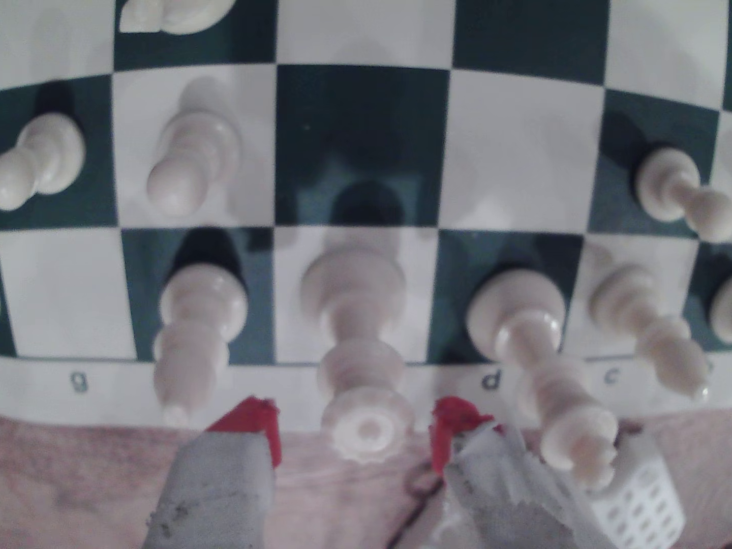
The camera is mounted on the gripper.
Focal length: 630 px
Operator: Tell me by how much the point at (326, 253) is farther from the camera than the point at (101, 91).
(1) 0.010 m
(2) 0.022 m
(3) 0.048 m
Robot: 2
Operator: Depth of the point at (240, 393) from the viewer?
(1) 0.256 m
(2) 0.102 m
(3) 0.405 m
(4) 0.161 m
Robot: 4
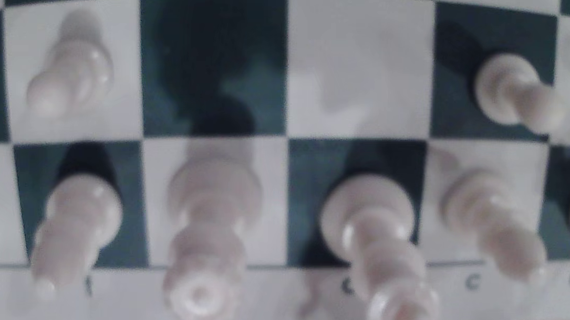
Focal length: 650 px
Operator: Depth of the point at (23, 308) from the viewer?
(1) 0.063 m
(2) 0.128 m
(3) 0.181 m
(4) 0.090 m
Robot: 3
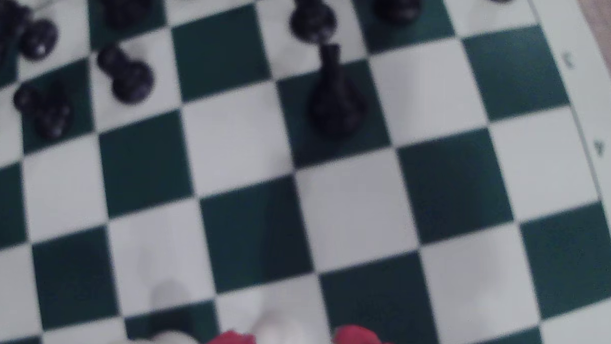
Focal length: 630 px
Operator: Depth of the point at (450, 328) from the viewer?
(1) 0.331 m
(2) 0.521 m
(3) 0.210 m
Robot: 3
